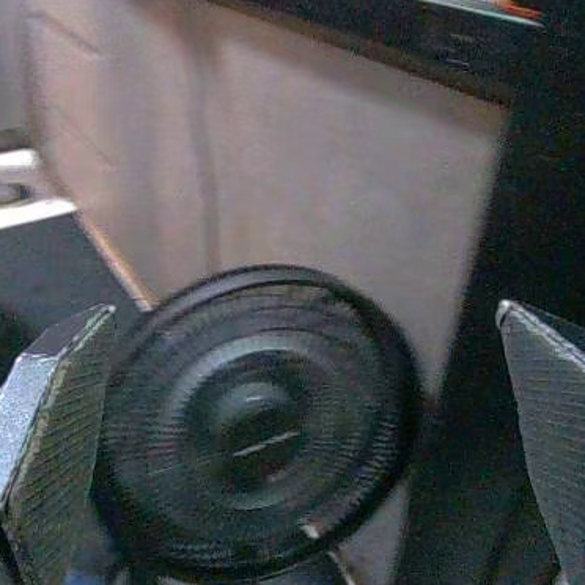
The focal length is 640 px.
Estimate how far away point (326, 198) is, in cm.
68.9
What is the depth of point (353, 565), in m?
0.892
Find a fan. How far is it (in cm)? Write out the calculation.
Location: (261, 417)
Edges: (238, 582), (282, 266)
Size in the image = √((282 − 238)² + (582 − 266)²) = 319 px
Actual size ≈ 30.6 cm
Depth = focal length × actual size / size in the image = 640 × 30.6 / 319 = 61.4 cm
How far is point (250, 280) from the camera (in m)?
0.574
